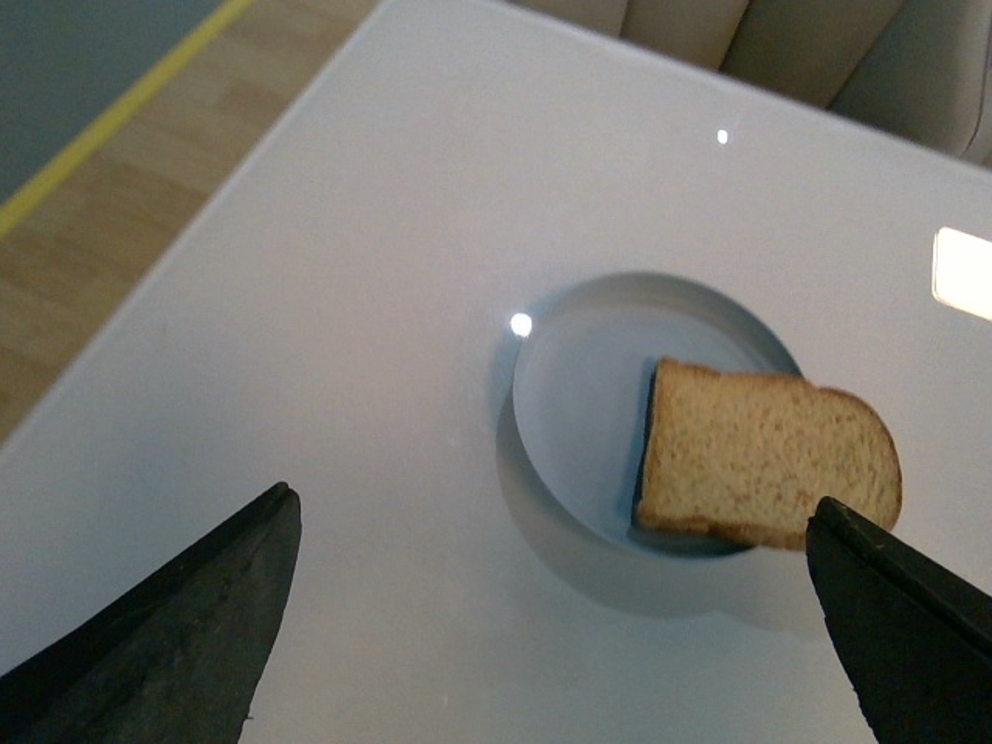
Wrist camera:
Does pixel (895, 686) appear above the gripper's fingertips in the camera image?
No.
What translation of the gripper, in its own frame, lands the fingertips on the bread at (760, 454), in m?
0.147 to the right, 0.149 down and 0.212 forward
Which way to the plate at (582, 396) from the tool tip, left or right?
right
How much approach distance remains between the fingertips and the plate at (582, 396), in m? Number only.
0.269
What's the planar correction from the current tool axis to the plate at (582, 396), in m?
0.049 to the right and 0.142 down
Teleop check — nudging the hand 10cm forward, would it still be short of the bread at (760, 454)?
Yes.
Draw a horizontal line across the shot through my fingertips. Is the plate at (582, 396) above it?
Yes.
